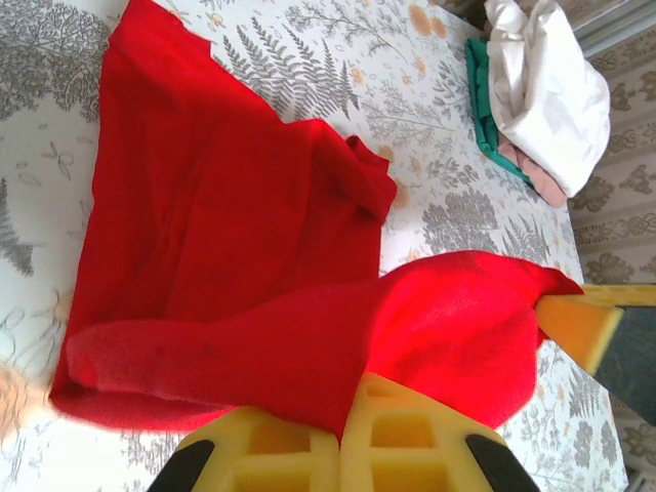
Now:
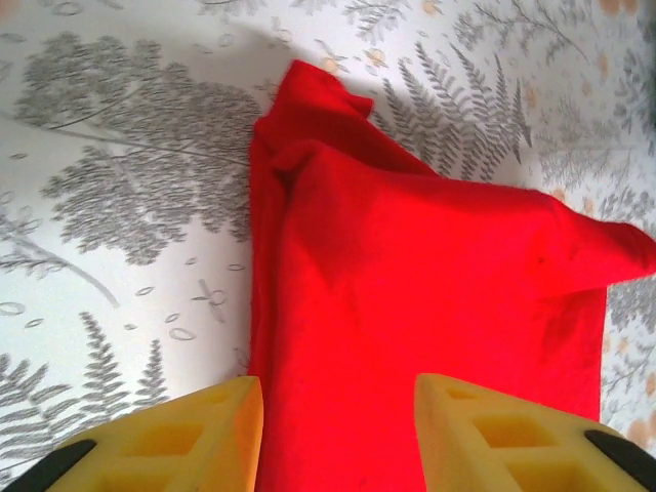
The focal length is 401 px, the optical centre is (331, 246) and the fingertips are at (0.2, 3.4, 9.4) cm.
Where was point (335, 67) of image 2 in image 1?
[178, 15]
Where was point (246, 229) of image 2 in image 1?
[95, 113]
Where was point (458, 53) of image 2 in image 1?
[289, 31]
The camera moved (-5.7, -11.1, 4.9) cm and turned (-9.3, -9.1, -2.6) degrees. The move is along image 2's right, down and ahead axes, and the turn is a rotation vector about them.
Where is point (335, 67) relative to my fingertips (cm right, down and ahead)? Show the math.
Match in image 1: (178, 15)
Lens distortion: small
With the camera's turn undone = (178, 15) rotated by (9.3, 9.1, 2.6) degrees = (247, -73)
Shift in y = -73 - 67 = -140 px
Pixels from centre = -73 - 246 = -319 px
Depth = (focal length * move down - pixels from centre * move ahead) / shift = (401 * (-11.1) - (-319) * 4.9) / (-140) = (-4451.1 - (-1563.1)) / (-140) = -2888 / (-140) = 20.6 cm
Right of the camera = (x - centre x) * depth / focal length = (335 - 331) * 20.6 / 401 = 0.2 cm
Down from the camera = (y - centre y) * depth / focal length = (67 - 246) * 20.6 / 401 = -9.2 cm
Offset = (right, down, depth) - fingertips = (0.2, -9.2, 20.6) - (0.2, 3.4, 9.4) = (0.0, -12.6, 11.2) cm
If I closed now, would that point be between the fingertips? no
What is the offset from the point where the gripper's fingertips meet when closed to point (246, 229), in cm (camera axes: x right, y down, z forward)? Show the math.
Match in image 1: (95, 113)
Lens distortion: small
With the camera's turn undone = (95, 113) rotated by (9.3, 9.1, 2.6) degrees = (169, 40)
Shift in y = 40 - 229 = -189 px
Pixels from centre = 40 - 246 = -206 px
Depth = (focal length * move down - pixels from centre * move ahead) / shift = (401 * (-11.1) - (-206) * 4.9) / (-189) = (-4451.1 - (-1009.4)) / (-189) = -3441.7 / (-189) = 18.2 cm
Right of the camera = (x - centre x) * depth / focal length = (246 - 331) * 18.2 / 401 = -3.9 cm
Down from the camera = (y - centre y) * depth / focal length = (229 - 246) * 18.2 / 401 = -0.8 cm
Offset = (right, down, depth) - fingertips = (-3.9, -0.8, 18.2) - (0.2, 3.4, 9.4) = (-4.1, -4.2, 8.8) cm
If I closed now, would that point be between the fingertips? no
